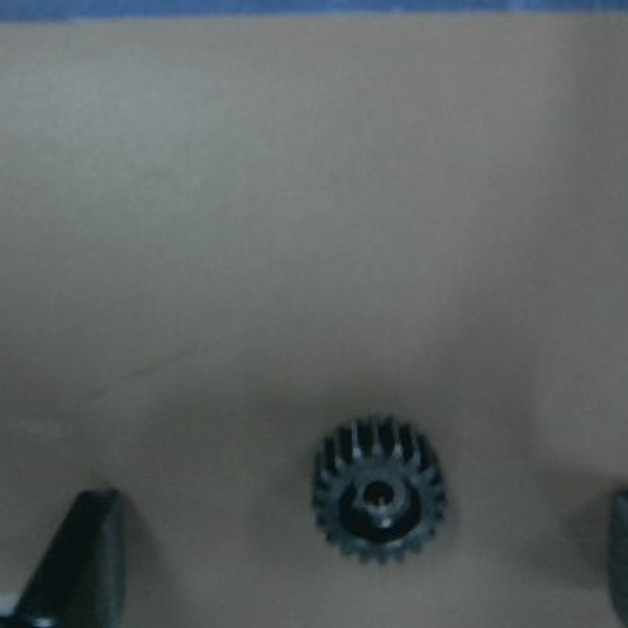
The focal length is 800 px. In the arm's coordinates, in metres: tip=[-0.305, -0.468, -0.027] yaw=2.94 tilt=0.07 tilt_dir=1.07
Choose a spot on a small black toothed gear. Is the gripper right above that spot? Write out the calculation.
Small black toothed gear: pixel (380, 494)
Where the gripper would land: (360, 503)
Gap right in the picture ≈ 0.003 m
Gap up in the picture ≈ 0.014 m
Picture right, in the arm's axes = (cos(yaw), sin(yaw)) = (cos(2.94), sin(2.94)) = (-0.980, 0.200)
Picture up, in the arm's axes = (-sin(yaw), cos(yaw)) = (-0.200, -0.980)
Move = gap right × picture right + gap up × picture up = 0.003 × (-0.980, 0.200) + 0.014 × (-0.200, -0.980) = (-0.006, -0.013) m
New position = tip + move = (-0.305, -0.468) + (-0.006, -0.013) = (-0.311, -0.481) m
Distance to move = √((-0.006)² + (-0.013)²) = 0.014 m
Lined up (within 0.02 m)? 0.014 < 0.02, so yes
